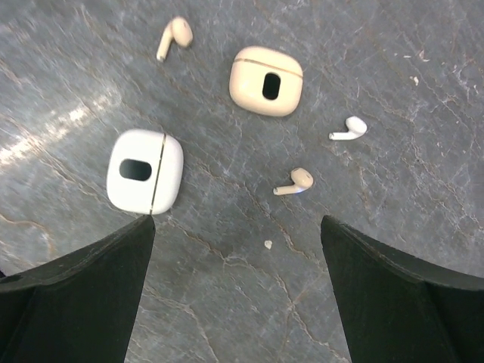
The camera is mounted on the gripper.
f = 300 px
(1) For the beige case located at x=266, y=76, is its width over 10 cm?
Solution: no
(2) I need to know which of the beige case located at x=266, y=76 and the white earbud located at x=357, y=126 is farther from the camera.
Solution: the white earbud
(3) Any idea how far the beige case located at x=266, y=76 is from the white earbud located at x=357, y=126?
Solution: 9.0 cm
